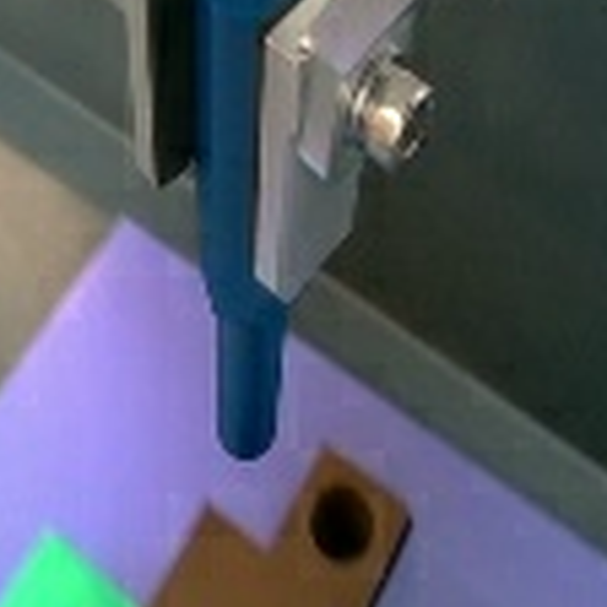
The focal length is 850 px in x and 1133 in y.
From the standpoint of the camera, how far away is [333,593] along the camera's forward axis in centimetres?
24.1

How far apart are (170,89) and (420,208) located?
0.202 m

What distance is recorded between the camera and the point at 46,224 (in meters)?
0.373

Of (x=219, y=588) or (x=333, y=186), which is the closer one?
(x=333, y=186)

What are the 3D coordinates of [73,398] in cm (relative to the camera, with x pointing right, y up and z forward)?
(-7.6, -2.4, 27.4)

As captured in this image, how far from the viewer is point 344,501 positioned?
0.849ft

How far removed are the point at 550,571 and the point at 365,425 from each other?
6.4 centimetres

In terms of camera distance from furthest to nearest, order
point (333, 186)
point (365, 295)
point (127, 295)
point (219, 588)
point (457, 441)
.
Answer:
1. point (365, 295)
2. point (457, 441)
3. point (127, 295)
4. point (219, 588)
5. point (333, 186)

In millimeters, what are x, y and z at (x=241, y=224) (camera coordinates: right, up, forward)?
(-11, 10, 148)

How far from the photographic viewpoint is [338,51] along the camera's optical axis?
0.364 ft

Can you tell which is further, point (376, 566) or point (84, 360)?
point (84, 360)

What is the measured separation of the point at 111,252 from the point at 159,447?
0.064 m

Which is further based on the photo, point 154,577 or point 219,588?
point 154,577

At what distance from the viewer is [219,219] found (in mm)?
149

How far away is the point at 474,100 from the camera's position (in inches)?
11.91

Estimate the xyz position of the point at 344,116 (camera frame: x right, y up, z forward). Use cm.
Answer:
(0.5, 1.8, 11.5)

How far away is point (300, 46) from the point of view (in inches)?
4.49

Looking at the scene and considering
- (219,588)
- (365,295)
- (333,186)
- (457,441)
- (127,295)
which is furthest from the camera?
(365,295)

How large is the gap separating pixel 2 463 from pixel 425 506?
0.134 meters

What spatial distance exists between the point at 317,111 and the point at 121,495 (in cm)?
16.7

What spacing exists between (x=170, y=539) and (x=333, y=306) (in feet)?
0.439

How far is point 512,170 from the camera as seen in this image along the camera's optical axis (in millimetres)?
308

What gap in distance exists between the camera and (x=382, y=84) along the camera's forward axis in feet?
0.371
